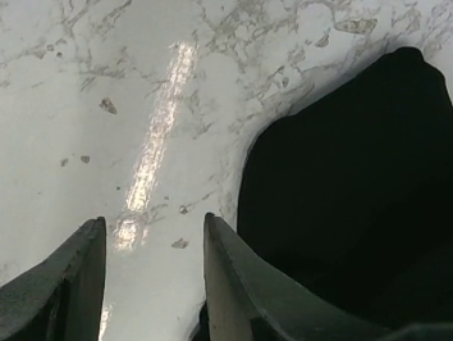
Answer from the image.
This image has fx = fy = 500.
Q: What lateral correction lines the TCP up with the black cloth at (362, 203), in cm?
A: 12.3cm to the right
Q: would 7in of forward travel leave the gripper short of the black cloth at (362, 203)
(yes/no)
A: no
